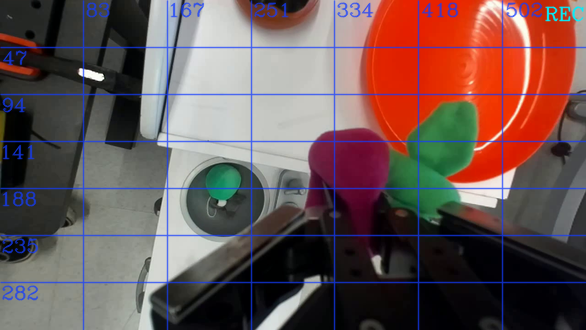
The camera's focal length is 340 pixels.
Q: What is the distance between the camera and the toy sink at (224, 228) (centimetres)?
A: 65.7 centimetres
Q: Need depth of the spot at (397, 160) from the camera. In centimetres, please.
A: 15.5 centimetres
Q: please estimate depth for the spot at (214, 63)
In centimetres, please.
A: 23.1 centimetres
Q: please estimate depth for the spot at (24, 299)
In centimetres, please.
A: 98.7 centimetres
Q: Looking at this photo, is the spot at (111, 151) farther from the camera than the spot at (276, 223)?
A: yes
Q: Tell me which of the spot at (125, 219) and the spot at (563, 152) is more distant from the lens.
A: the spot at (563, 152)
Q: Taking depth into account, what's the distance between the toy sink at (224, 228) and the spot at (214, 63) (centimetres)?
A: 47.6 centimetres
